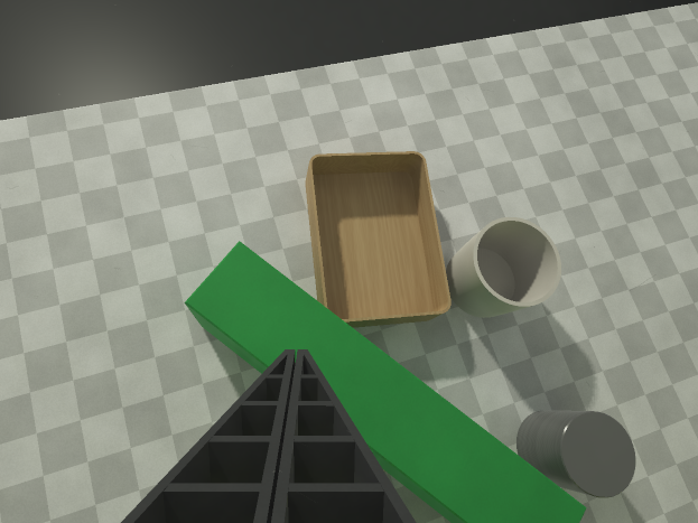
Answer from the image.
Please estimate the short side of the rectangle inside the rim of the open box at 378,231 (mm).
About 68mm.
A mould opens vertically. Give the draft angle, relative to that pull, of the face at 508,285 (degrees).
About 89 degrees.
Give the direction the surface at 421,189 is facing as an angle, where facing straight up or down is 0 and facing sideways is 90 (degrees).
About 90 degrees.
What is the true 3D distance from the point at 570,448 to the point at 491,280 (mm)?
About 105mm.
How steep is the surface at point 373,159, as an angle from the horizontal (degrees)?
About 88 degrees.
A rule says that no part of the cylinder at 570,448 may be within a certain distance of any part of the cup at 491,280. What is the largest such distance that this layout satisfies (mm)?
About 58mm.
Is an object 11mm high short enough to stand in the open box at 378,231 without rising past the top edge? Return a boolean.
True
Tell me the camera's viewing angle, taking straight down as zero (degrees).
About 20 degrees.
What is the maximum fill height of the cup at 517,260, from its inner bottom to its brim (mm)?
About 42mm.
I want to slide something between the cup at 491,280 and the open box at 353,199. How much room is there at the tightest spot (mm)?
About 8mm.
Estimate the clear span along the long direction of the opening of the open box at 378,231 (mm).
About 97mm.
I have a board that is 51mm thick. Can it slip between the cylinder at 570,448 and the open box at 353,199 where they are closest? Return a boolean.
True
